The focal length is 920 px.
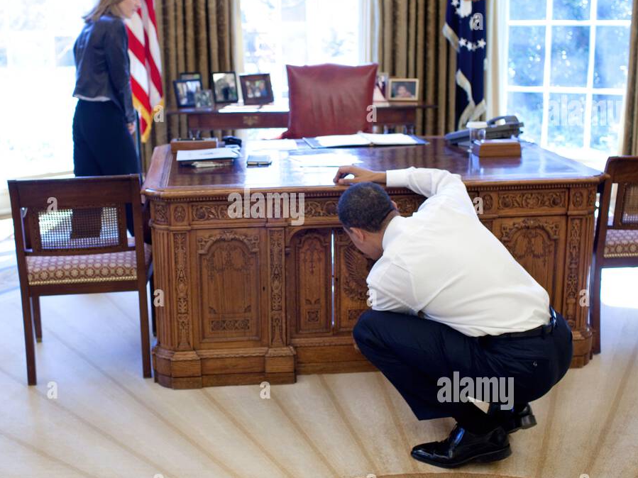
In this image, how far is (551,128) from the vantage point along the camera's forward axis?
24.4ft

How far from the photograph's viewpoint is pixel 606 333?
172 inches

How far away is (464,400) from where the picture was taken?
10.0 feet

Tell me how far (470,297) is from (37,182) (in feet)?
5.67

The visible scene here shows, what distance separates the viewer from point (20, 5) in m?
6.59

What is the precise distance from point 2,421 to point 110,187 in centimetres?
99

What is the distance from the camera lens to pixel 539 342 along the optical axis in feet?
9.76

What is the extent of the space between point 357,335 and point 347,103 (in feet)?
8.77

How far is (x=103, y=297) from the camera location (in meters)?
4.93

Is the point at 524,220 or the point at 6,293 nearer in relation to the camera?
the point at 524,220

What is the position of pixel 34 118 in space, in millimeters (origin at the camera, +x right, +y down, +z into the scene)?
(-2140, -905, 6850)

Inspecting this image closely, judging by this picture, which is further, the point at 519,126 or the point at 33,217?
the point at 519,126

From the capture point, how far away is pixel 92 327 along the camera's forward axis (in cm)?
447

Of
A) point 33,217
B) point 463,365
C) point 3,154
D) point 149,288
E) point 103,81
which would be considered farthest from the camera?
point 3,154

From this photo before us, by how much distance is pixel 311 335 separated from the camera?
3.88 m

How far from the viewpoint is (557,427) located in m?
3.45

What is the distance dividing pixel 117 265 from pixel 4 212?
11.2 feet

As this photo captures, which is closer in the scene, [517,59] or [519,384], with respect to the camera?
[519,384]

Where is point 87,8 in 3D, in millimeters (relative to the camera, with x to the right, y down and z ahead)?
(-1714, -1708, 6774)

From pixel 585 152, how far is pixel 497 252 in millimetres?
4712

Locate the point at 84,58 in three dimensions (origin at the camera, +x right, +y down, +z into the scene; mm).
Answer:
(-1282, -989, 5002)

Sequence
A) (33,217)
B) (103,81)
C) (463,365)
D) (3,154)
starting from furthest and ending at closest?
(3,154) > (103,81) > (33,217) > (463,365)

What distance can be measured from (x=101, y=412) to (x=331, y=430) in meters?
0.90
